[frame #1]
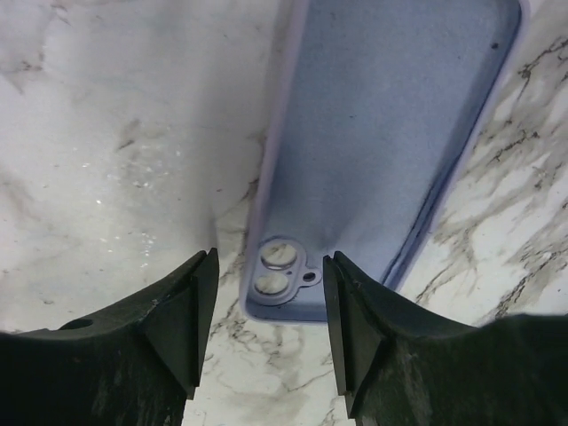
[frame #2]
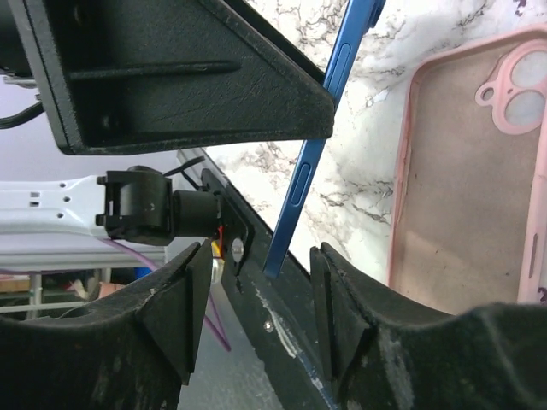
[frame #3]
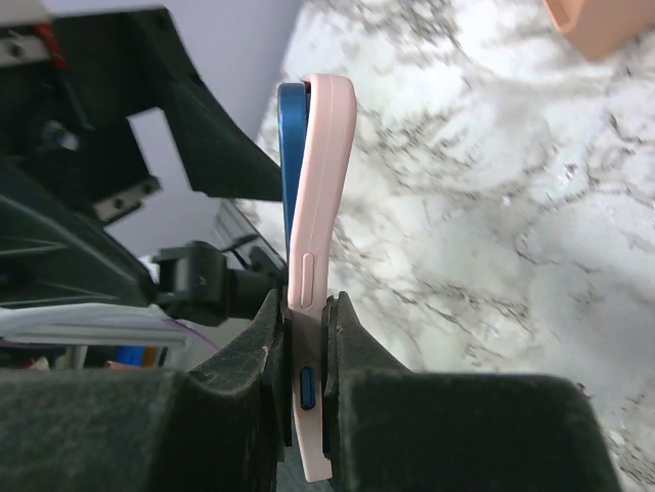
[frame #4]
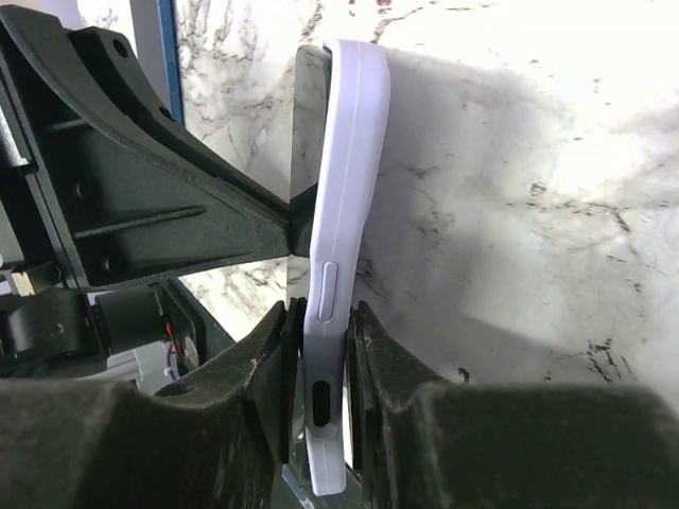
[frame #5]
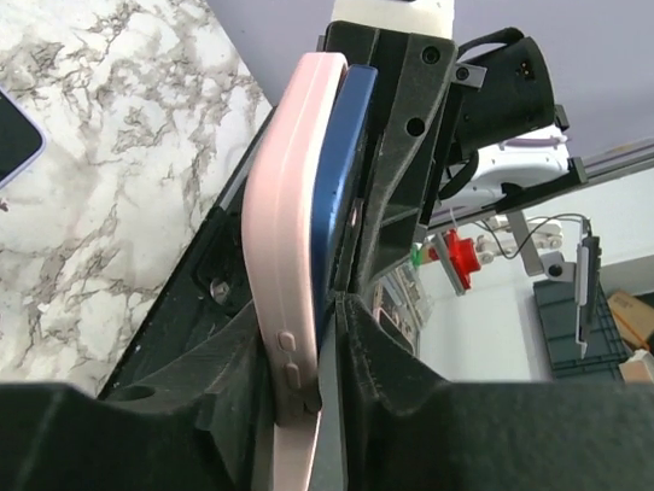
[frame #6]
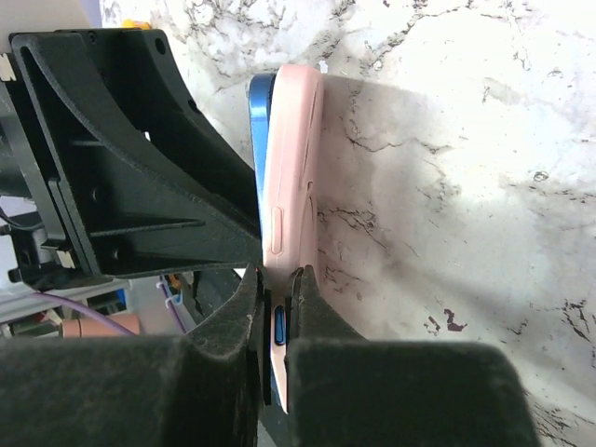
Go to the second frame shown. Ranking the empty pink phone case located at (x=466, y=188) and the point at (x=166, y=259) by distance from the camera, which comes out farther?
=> The point at (x=166, y=259)
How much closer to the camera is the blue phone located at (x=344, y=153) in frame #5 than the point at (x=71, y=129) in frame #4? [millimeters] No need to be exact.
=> 52 mm
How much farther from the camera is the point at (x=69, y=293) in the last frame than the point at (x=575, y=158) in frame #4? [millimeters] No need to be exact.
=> 572 mm
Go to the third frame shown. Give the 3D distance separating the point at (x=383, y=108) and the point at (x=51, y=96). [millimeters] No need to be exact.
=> 305 mm
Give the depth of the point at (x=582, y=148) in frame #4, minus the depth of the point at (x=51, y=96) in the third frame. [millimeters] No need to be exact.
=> -96 mm
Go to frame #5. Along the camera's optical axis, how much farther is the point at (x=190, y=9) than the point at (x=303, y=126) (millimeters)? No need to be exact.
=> 515 mm
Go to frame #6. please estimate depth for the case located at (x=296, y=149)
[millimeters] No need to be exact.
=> 127 mm
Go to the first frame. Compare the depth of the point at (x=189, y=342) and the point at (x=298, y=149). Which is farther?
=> The point at (x=298, y=149)
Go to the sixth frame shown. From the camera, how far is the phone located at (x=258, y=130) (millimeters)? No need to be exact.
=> 132 mm
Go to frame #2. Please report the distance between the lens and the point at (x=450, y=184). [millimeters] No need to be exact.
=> 181 mm
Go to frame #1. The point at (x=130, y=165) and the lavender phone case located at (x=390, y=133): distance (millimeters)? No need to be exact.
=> 102 mm
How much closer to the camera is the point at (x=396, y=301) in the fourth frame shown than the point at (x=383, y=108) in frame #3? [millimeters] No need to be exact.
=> 260 mm
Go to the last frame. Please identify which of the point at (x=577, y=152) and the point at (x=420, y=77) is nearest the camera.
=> The point at (x=577, y=152)
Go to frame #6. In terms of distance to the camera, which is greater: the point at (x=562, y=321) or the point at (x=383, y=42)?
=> The point at (x=383, y=42)
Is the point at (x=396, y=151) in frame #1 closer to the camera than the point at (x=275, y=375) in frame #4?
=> No
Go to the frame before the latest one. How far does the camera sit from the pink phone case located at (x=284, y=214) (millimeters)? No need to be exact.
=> 85 mm
